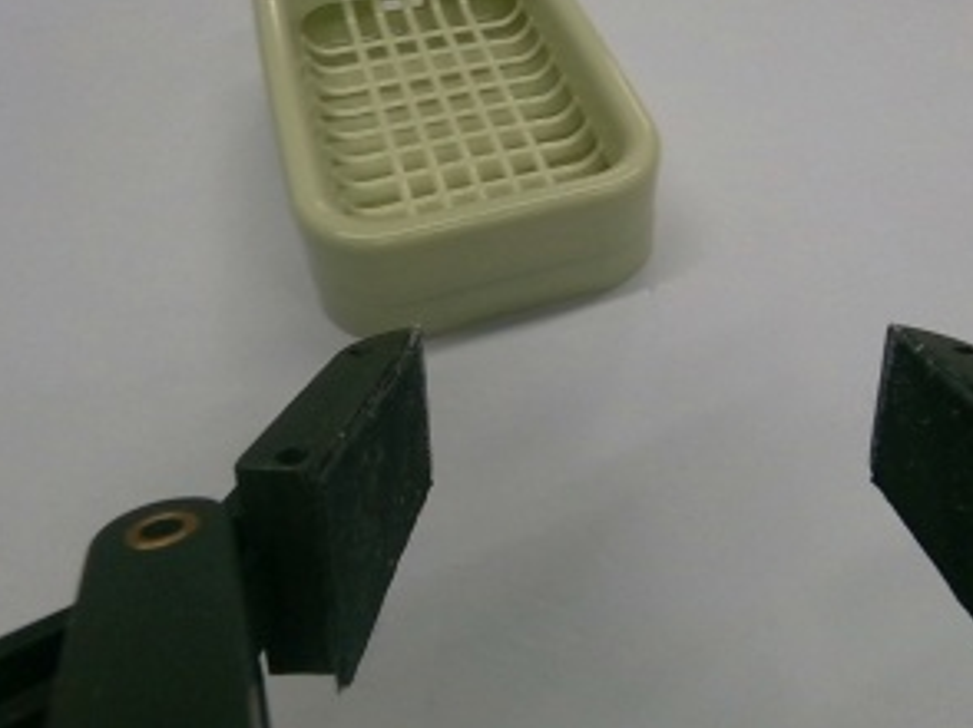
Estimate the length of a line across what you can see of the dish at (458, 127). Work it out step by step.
Physical size ~ 8.4 cm
Edge pixels: (282, 161), (628, 83)
Apparent size = sqrt((628 - 282)**2 + (161 - 83)**2) = 355 px
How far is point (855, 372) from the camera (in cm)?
17.0
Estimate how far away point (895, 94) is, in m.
0.234
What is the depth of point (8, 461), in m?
0.150
